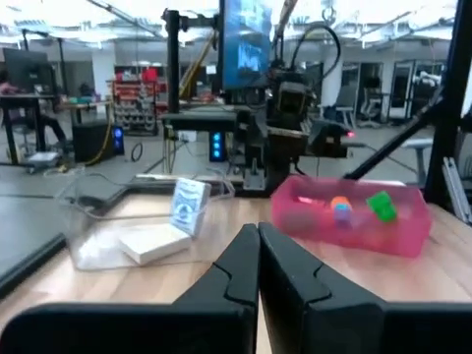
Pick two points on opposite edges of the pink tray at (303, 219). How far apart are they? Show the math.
Actual size: about 24.4 cm
Edge pixels: (271, 199), (430, 225)
Size in the image = sqrt((430 - 271)^2 + (225 - 199)^2) = 161 px
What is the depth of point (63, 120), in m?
4.789
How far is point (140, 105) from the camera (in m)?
5.024
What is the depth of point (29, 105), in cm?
391.8
